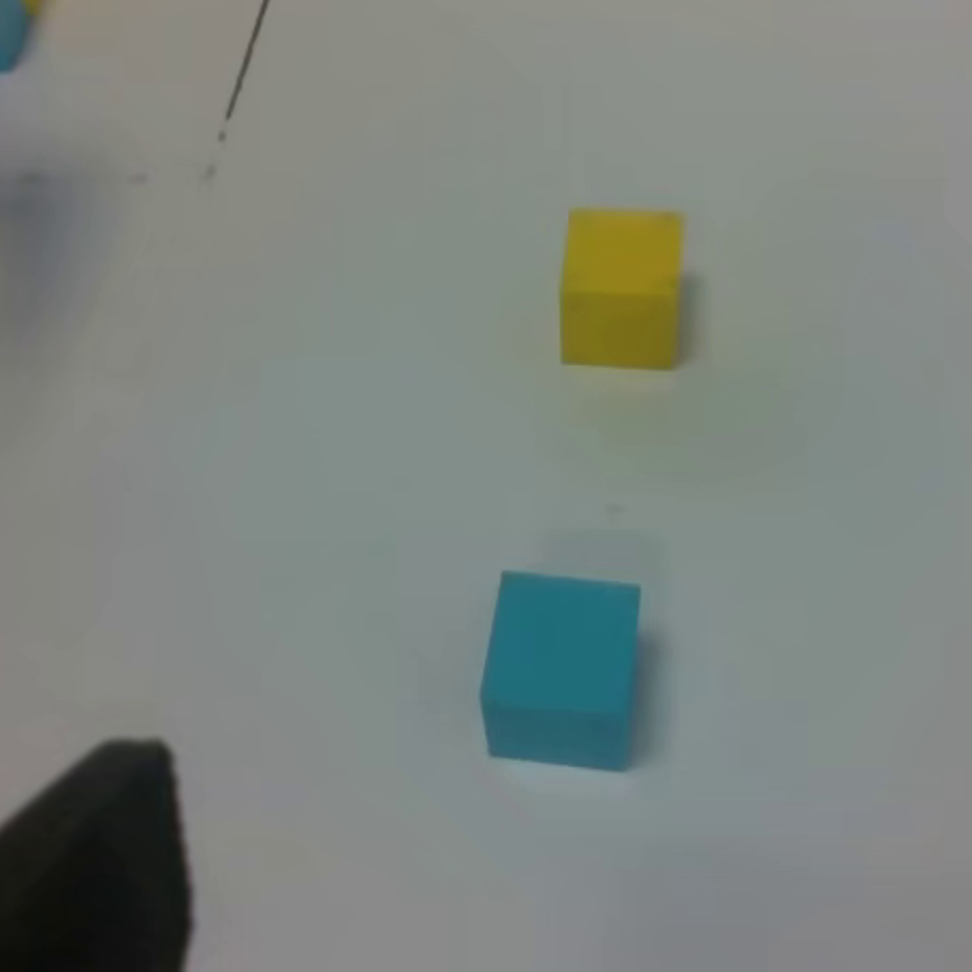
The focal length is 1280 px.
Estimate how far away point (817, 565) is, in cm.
40.3
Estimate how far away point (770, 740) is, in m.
0.368
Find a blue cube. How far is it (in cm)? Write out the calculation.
Pixel: (560, 667)
Opposite edges: (552, 763), (570, 578)
Span in the image = √((570 − 552)² + (763 − 578)²) = 186 px
Real span ≈ 5.2 cm
Distance from the camera = focal length × real span ÷ span in the image = 1280 × 5.2 ÷ 186 = 35.8 cm
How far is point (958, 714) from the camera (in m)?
0.372
